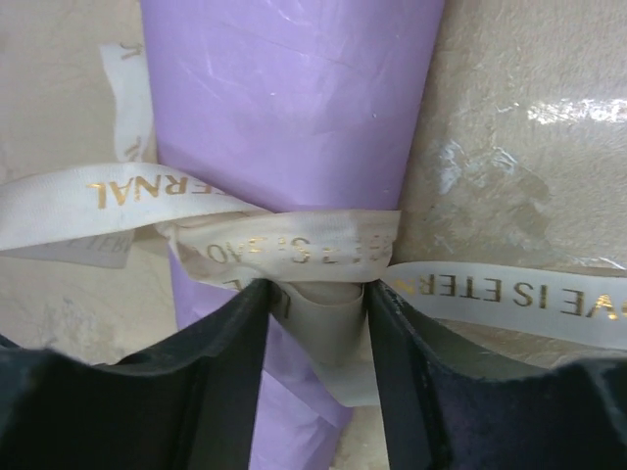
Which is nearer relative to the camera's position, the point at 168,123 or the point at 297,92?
the point at 297,92

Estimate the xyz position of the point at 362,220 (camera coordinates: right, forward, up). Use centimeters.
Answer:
(1.4, 13.2, 0.7)

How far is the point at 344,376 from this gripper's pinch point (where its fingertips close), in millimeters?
37

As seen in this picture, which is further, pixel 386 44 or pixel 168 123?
pixel 168 123

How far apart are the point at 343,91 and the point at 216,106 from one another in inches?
1.83

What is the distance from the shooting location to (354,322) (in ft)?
0.47

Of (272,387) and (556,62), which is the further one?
(272,387)

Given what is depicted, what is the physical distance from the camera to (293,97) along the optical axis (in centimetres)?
12.4

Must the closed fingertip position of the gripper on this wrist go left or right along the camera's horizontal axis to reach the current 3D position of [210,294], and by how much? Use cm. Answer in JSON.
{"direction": "left", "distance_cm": 4.5}

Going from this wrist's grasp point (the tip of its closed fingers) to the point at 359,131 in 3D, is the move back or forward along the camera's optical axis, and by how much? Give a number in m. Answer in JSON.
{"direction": "back", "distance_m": 0.024}

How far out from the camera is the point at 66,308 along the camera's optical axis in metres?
0.35

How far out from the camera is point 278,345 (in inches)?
5.96

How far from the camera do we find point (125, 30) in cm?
24.2

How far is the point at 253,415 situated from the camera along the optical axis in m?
0.11

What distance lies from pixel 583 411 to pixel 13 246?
157mm

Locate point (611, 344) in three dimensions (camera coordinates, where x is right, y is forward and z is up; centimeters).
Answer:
(10.0, 13.1, -3.6)

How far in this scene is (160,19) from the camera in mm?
138

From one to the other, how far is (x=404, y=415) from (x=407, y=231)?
9.2 cm

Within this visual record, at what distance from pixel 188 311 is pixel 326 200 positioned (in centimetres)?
8.8

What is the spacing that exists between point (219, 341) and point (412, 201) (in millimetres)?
104

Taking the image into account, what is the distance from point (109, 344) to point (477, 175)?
312 millimetres

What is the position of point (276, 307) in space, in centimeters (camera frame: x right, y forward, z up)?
(-1.7, 14.3, -2.5)

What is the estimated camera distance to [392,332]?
0.10 m

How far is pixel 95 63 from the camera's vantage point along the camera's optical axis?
26.5 cm

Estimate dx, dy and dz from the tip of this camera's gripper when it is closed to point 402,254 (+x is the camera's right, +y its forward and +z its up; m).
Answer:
(0.036, 0.018, 0.012)
